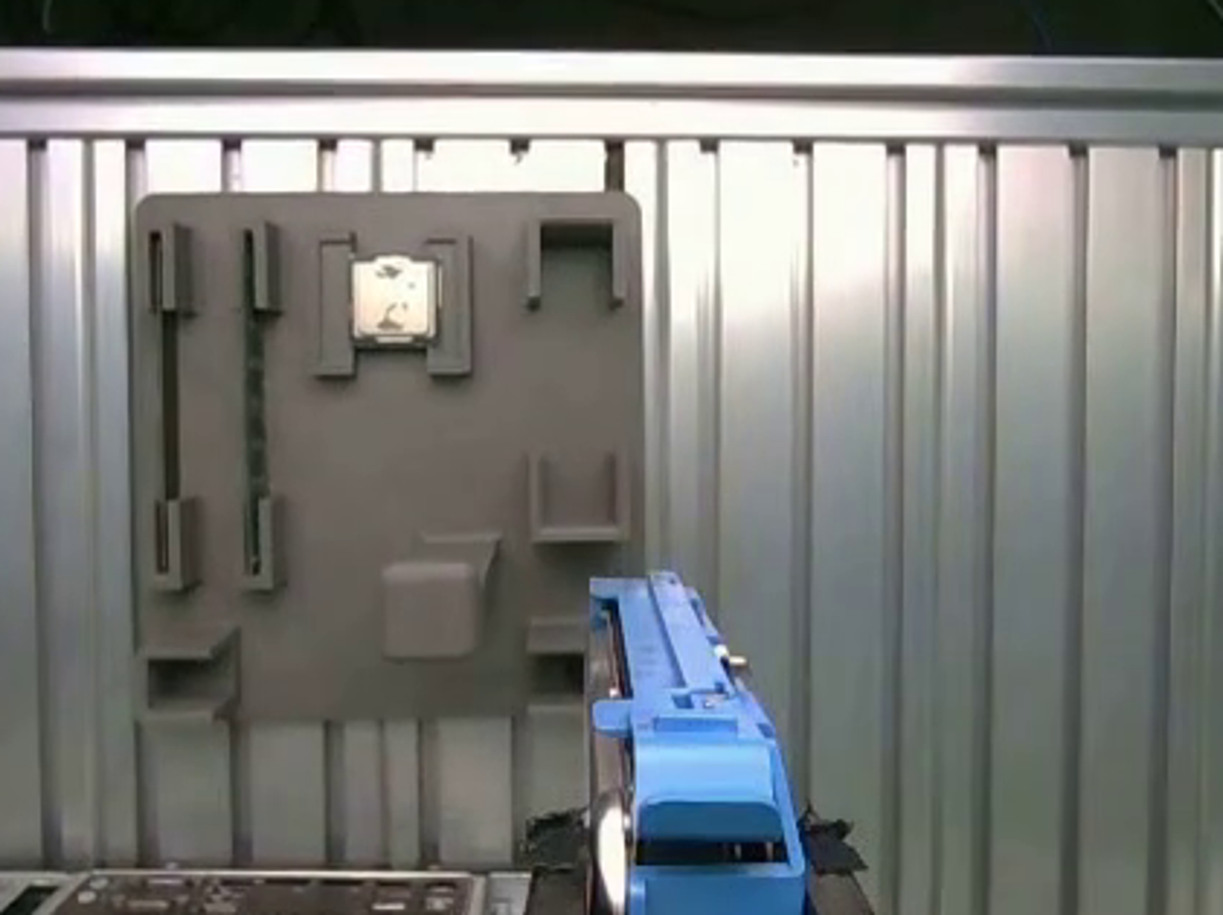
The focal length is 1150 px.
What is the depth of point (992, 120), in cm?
48.5
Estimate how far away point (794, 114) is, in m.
0.482
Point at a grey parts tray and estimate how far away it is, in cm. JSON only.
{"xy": [390, 411], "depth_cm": 46.8}
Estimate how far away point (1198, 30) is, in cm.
133.6
